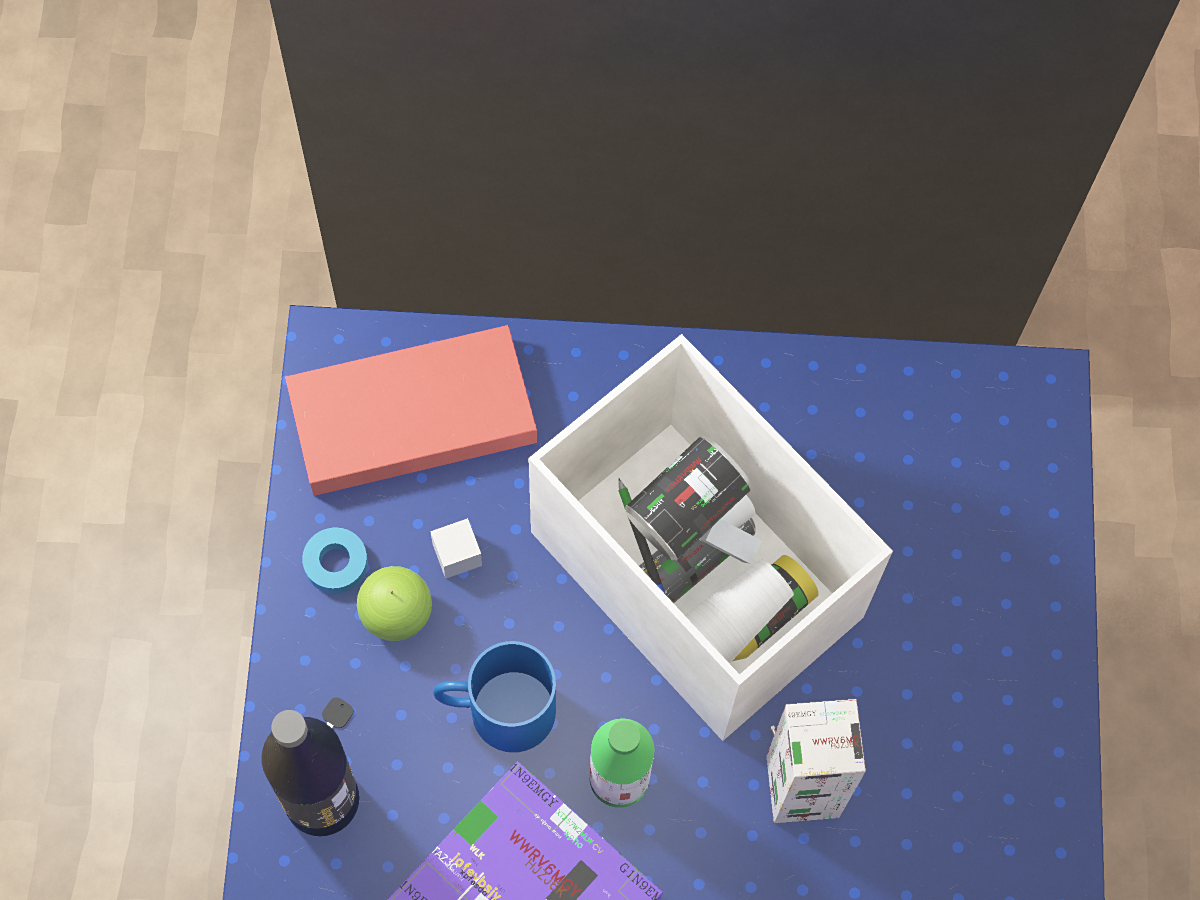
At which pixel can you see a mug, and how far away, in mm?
(508, 696), 2300 mm

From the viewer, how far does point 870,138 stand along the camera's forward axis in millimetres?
2467

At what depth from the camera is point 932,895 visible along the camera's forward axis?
2.238 meters

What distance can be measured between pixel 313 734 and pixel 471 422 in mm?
451

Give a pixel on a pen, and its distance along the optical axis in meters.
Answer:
[641, 541], 2.291 meters

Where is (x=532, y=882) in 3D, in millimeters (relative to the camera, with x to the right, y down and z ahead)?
(-66, 421, 2179)

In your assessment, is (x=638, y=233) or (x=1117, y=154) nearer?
(x=638, y=233)

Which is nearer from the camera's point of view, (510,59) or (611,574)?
(611,574)

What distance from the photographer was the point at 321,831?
2.227 m

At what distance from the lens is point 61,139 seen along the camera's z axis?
3309 millimetres

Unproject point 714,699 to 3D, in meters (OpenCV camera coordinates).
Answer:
(0.113, 0.245, 2.201)

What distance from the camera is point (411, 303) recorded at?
2.938 meters

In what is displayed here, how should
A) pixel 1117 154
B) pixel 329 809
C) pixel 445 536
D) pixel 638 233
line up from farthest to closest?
pixel 1117 154 > pixel 638 233 > pixel 445 536 > pixel 329 809

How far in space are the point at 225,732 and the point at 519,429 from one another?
2.789ft

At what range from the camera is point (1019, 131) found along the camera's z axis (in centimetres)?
243.5

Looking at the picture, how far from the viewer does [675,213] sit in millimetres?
2659

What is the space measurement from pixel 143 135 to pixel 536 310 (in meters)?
0.757

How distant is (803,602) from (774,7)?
1.979 ft

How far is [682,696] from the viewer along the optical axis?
230.4cm
